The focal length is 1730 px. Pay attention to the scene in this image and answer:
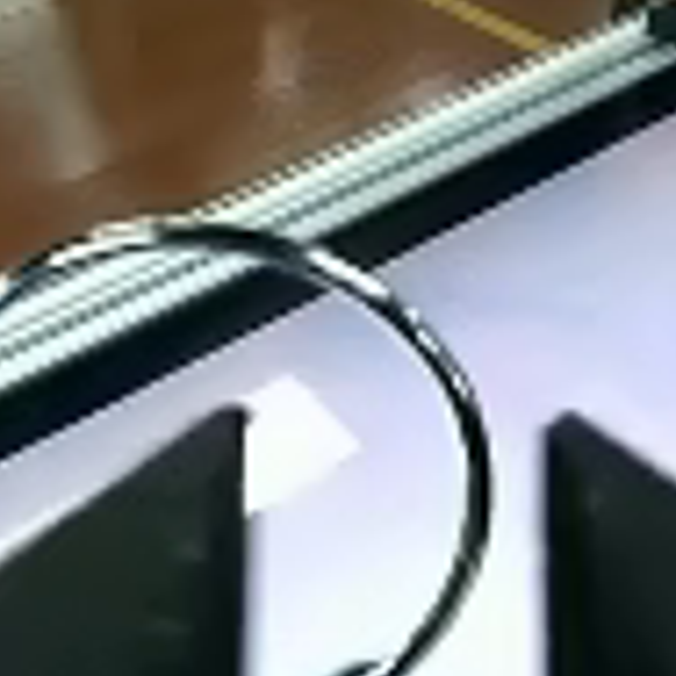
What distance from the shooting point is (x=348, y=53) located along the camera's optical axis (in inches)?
104.11

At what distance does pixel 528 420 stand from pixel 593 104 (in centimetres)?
32.4

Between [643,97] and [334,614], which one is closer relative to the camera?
[334,614]

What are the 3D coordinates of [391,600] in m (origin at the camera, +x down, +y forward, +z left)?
(0.120, 0.802, -0.025)

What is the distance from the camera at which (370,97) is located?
8.326ft

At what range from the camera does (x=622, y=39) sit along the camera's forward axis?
1.20 metres

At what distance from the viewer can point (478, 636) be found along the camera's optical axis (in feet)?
2.57

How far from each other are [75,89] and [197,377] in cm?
174.6

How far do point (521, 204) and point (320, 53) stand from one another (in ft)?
5.42

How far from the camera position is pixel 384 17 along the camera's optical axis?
2733 mm

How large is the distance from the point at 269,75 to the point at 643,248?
1.66m

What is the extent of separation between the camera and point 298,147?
243.2 centimetres

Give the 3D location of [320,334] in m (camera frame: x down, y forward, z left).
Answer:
(-0.002, 0.945, 0.010)

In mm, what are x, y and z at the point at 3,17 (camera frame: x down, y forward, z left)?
(-523, 2788, 548)

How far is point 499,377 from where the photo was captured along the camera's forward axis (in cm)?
91.7

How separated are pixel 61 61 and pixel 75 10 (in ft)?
0.55

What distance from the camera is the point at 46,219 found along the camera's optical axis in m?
2.31

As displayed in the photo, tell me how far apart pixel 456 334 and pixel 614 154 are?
207 millimetres

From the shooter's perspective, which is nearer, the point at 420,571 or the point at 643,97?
the point at 420,571

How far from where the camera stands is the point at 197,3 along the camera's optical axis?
2807 millimetres
